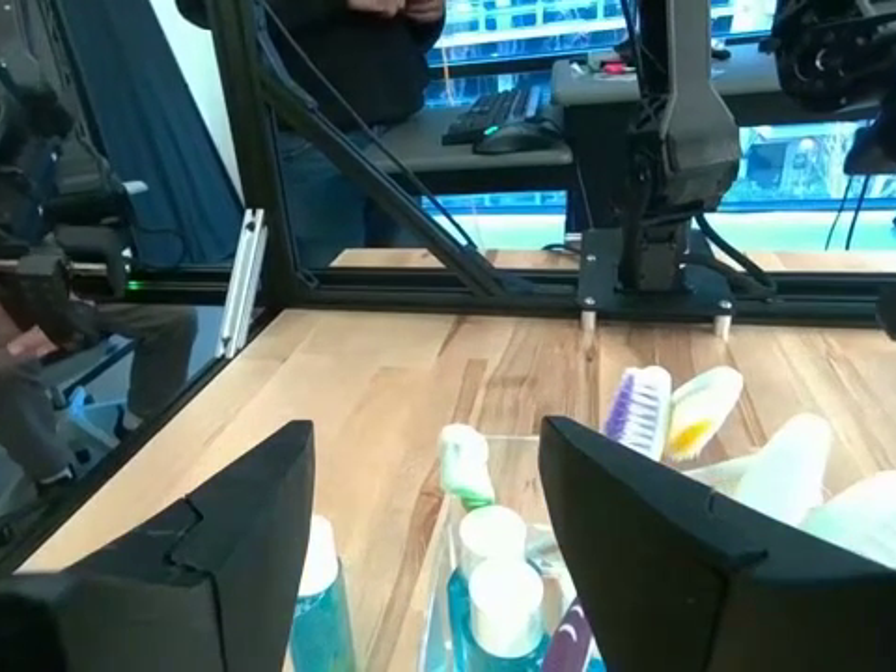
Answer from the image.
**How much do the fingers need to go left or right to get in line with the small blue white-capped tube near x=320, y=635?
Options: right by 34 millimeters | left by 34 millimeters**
left by 34 millimeters

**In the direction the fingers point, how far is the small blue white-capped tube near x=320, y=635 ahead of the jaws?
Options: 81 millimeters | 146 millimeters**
81 millimeters

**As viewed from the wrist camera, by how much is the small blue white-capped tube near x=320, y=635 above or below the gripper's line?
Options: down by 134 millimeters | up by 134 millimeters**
down by 134 millimeters

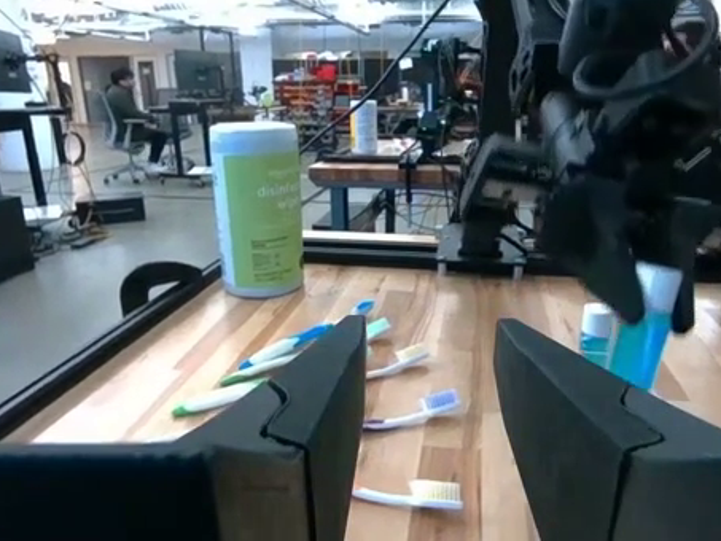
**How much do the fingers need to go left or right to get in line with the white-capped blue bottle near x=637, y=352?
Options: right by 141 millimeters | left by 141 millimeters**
right by 141 millimeters

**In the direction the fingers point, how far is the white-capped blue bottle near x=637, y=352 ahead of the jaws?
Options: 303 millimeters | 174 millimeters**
174 millimeters

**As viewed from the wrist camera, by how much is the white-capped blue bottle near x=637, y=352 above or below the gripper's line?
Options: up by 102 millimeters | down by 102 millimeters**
down by 102 millimeters

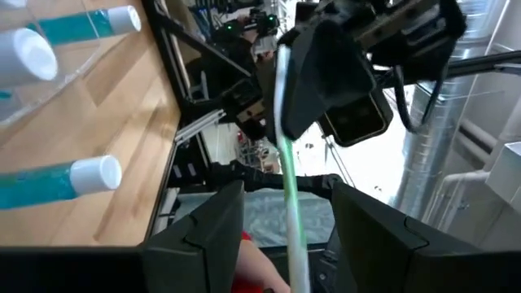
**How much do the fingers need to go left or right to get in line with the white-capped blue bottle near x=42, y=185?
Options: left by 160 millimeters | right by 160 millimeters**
left by 160 millimeters

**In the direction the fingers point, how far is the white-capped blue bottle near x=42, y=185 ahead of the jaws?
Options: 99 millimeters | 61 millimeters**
61 millimeters

